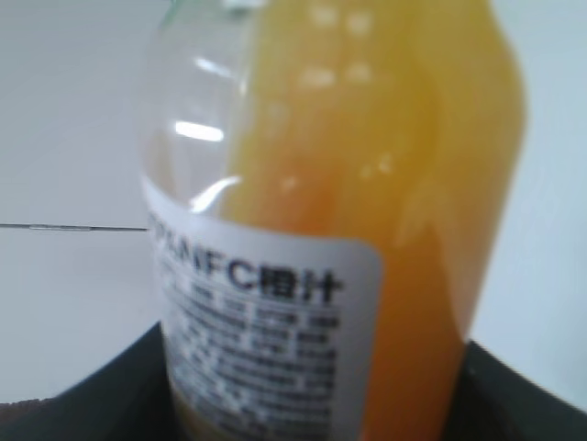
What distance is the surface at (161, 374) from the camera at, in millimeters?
It's 81mm away.
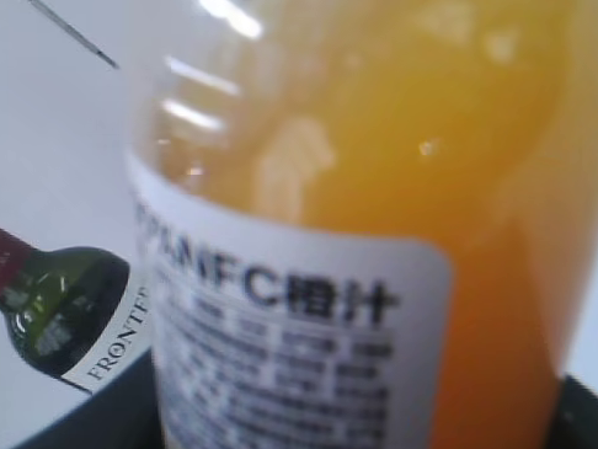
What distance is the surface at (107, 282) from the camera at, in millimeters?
It's 283mm away.
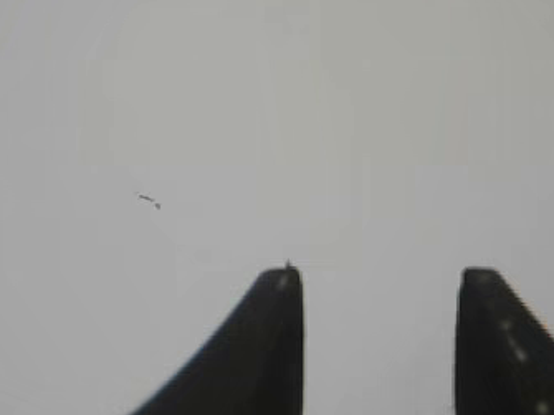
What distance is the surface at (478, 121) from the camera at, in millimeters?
It's 411mm away.
